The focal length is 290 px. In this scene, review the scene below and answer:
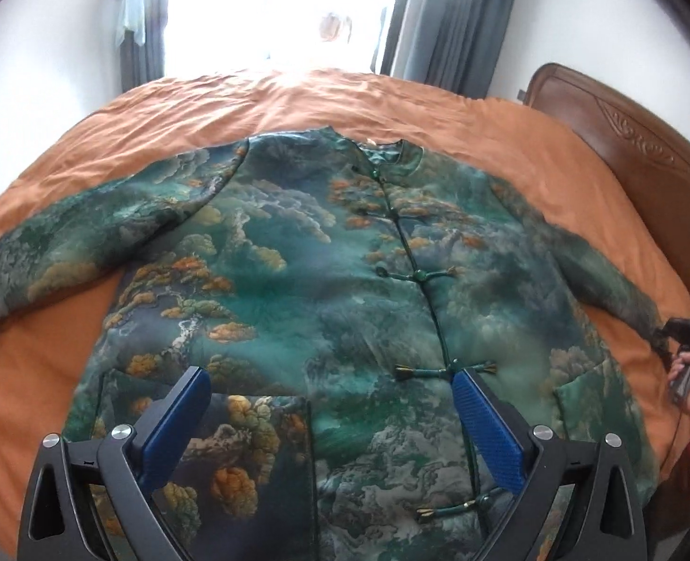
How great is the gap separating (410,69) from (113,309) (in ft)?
8.02

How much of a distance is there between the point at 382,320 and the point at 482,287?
0.385 feet

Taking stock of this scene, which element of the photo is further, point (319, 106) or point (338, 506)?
point (319, 106)

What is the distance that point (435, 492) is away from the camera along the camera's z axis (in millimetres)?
129

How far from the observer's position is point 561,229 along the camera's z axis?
0.39m

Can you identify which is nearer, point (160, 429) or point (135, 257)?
point (160, 429)

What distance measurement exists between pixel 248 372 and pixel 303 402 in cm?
3.8

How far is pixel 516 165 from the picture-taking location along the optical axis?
2.223 feet

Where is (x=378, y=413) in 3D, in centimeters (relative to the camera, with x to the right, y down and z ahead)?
(2.1, 7.9, 16.2)

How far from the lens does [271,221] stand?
0.869 feet

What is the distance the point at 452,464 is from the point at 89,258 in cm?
31.8

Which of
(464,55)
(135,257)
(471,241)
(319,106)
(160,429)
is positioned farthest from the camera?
(464,55)

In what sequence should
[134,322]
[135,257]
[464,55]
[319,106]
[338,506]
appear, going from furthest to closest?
[464,55], [319,106], [135,257], [134,322], [338,506]

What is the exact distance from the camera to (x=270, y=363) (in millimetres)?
172

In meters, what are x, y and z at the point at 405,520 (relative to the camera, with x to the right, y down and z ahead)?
(0.035, 0.130, 0.118)

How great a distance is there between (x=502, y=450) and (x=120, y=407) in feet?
0.62

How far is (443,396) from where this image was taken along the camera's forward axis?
0.590ft

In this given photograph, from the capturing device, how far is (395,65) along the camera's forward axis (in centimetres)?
192.2

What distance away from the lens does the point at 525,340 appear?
9.07 inches

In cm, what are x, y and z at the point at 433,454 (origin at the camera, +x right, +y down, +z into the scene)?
(5.4, 10.3, 14.7)

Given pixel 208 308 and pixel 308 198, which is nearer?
pixel 208 308

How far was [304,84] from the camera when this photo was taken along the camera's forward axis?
2.496 feet

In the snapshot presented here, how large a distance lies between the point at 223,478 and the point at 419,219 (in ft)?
1.01
